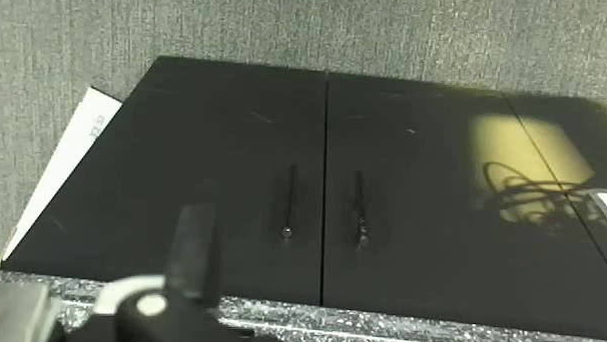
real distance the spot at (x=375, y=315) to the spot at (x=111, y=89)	38.7 inches
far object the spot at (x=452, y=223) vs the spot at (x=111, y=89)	The spot at (x=111, y=89)
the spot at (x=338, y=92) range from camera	48.9 inches
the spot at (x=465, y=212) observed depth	34.0 inches
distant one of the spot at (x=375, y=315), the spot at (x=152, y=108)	The spot at (x=152, y=108)
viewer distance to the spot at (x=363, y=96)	48.8 inches
